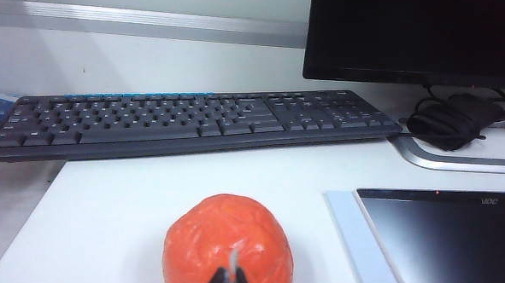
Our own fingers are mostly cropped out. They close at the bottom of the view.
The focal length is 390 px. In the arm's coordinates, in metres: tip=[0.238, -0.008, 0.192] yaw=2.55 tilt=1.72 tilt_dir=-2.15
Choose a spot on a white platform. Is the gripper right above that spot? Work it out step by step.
White platform: pixel (118, 237)
Going straight down, the gripper lands: below the image
Gap right in the image ≈ -0.091 m
Gap up in the image ≈ 0.163 m
Image right, in the arm's axes = (cos(yaw), sin(yaw)) = (cos(2.55), sin(2.55)) = (-0.830, 0.558)
Image up, in the arm's axes = (-sin(yaw), cos(yaw)) = (-0.558, -0.830)
Move = gap right × image right + gap up × image up = -0.091 × (-0.830, 0.558) + 0.163 × (-0.558, -0.830) = (-0.015, -0.186) m
Goal = tip + move = (0.238, -0.008) + (-0.015, -0.186) = (0.223, -0.194) m
Distance to move = √((-0.015)² + (-0.186)²) = 0.187 m
Lined up (within 0.02 m)? 0.187 ≥ 0.02, so no
